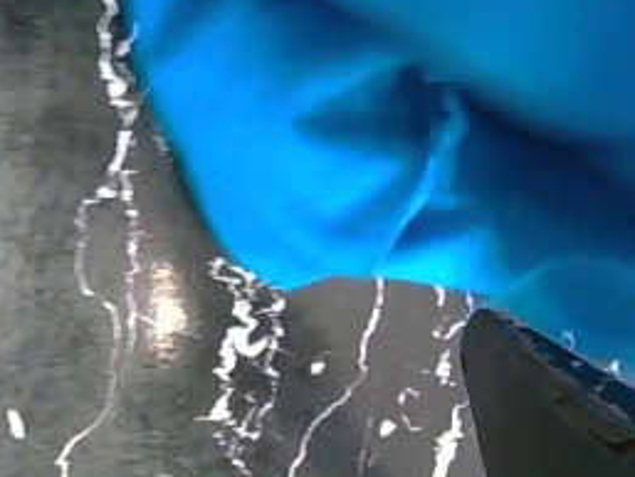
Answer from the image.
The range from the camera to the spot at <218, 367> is 11.7 in.
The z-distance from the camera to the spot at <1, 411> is 10.1 in.
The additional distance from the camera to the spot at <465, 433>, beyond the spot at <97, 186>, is 5.4 in.
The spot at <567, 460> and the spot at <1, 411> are 7.4 in apart.
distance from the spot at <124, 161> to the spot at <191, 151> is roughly 0.7 in
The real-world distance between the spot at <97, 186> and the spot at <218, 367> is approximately 3.0 in.
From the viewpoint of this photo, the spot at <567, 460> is 4.3 in away.
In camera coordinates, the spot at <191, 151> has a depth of 9.7 in.
